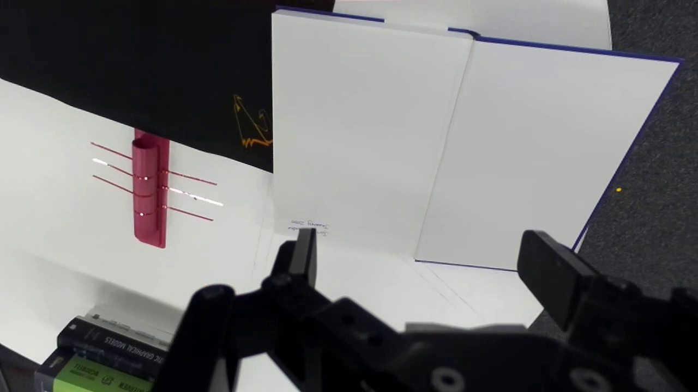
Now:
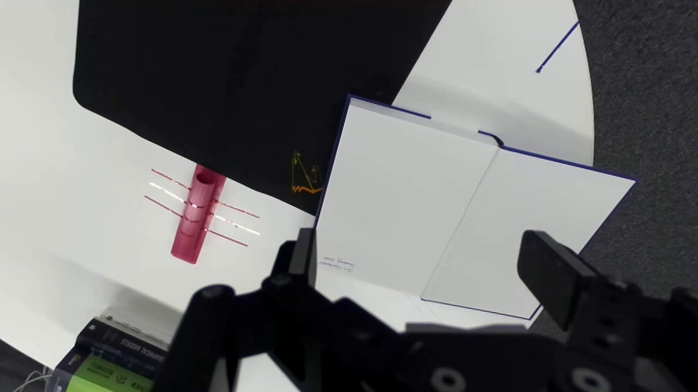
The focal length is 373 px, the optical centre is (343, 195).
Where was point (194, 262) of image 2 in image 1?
[163, 246]
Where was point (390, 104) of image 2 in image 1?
[330, 11]
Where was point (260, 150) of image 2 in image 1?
[196, 99]
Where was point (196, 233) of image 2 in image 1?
[153, 210]
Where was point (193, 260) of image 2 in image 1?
[161, 244]
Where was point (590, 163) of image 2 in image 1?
[607, 47]
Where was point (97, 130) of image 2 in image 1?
[23, 105]
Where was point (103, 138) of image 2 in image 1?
[32, 113]
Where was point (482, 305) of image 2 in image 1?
[495, 262]
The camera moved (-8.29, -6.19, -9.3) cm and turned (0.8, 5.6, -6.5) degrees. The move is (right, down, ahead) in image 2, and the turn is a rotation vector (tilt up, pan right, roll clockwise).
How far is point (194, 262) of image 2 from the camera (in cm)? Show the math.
Same point in image 1: (163, 246)
Lens distortion: small
With the camera's turn undone = (163, 246) rotated by (-0.8, -5.6, 6.5) degrees = (110, 230)
Parallax in x = 110 - 194 = -84 px
Pixels from centre = 110 - 343 = -233 px
Depth = (focal length * move right - pixels from centre * move ahead) / parallax = (373 * (-8.29) - (-233) * (-9.3)) / (-84) = (-3092.17 - 2166.9) / (-84) = -5259.07 / (-84) = 62.6 cm
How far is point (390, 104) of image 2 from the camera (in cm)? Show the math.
Same point in image 1: (330, 11)
Lens distortion: small
With the camera's turn undone = (330, 11) rotated by (-0.8, -5.6, 6.5) degrees = (314, 14)
Parallax in y = 14 - 104 = -90 px
Pixels from centre = 14 - 195 = -181 px
Depth = (focal length * move down - pixels from centre * move ahead) / parallax = (373 * (-6.19) - (-181) * (-9.3)) / (-90) = (-2308.87 - 1683.3) / (-90) = -3992.17 / (-90) = 44.4 cm
